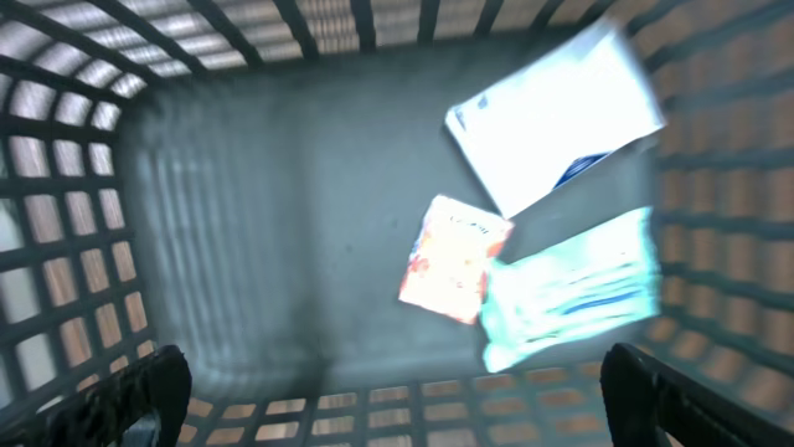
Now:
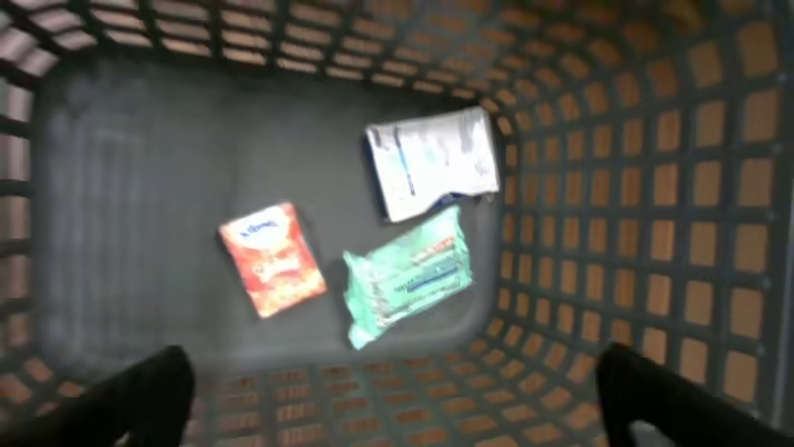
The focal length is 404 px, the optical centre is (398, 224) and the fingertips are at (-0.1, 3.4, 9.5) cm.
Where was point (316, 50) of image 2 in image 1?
[351, 17]
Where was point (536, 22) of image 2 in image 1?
out of view
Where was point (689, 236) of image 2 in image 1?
out of view
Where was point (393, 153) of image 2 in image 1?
[485, 131]
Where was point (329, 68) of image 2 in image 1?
[377, 37]
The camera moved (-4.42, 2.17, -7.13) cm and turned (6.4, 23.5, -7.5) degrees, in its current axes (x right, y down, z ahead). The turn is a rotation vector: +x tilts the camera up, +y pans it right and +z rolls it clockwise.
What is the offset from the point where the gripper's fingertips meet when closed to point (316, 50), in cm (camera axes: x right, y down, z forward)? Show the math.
In image 1: (351, 17)
Lens distortion: small
Without the rotation = (351, 17) rotated by (-6.4, -23.5, 7.5) degrees = (201, 34)
Disparity in x = 201 − 316 = -115 px
Pixels from centre = 201 − 398 = -197 px
Depth = (focal length × move right − pixels from centre × move ahead) ÷ disparity = (404 × (-4.42) − (-197) × (-7.13)) ÷ (-115) = (-1785.68 − 1404.61) ÷ (-115) = -3190.29 ÷ (-115) = 27.7 cm
Right of the camera = (x − centre x) × depth ÷ focal length = (316 − 398) × 27.7 ÷ 404 = -5.6 cm
Down from the camera = (y − centre y) × depth ÷ focal length = (50 − 224) × 27.7 ÷ 404 = -11.9 cm
From the fingertips = (right, down, depth) − fingertips = (-5.6, -11.9, 27.7) − (-0.1, 3.4, 9.5) = (-5.5, -15.3, 18.2) cm
Is that point where the fingertips would close? no
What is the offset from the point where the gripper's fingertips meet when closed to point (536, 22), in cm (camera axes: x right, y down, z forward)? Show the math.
In image 1: out of view, so can't triangulate
Estimated depth ≈ 23.4 cm
Right of the camera = (x − centre x) × depth ÷ focal length = (536 − 398) × 23.4 ÷ 404 = 8.0 cm
Down from the camera = (y − centre y) × depth ÷ focal length = (22 − 224) × 23.4 ÷ 404 = -11.7 cm
From the fingertips = (right, down, depth) − fingertips = (8.0, -11.7, 23.4) − (-0.1, 3.4, 9.5) = (8.1, -15.1, 13.9) cm
Is that point where the fingertips would close? no
